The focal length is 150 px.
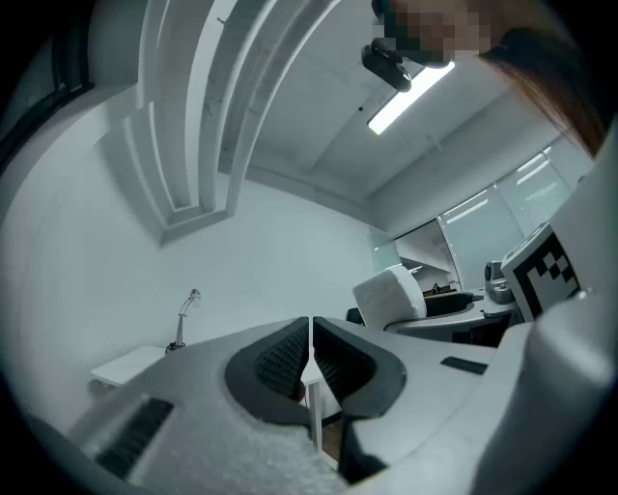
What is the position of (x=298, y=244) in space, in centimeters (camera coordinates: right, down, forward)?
(-11.6, -3.0, 153.0)

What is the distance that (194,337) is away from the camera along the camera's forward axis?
735 millimetres

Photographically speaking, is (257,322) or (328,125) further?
(328,125)

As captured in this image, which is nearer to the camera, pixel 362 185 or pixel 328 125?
pixel 328 125

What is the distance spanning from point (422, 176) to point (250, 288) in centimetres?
354.0

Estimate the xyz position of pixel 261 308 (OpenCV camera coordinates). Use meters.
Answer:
(-0.385, 0.491, 1.072)

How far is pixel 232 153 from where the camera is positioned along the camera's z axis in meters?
1.732

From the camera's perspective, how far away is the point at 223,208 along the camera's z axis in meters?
1.246

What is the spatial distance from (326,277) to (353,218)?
4.115 ft

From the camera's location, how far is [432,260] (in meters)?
4.305

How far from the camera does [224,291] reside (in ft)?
3.224

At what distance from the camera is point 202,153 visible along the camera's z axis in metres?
0.676

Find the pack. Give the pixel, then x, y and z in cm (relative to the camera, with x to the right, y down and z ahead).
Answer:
[390, 296], at (7.7, 4.7, 12.5)

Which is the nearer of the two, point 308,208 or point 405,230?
point 308,208

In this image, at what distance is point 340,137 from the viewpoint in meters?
2.081

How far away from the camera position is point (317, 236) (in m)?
1.716

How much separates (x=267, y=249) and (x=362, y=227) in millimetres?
1692

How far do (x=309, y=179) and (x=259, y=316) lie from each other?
2.199 m
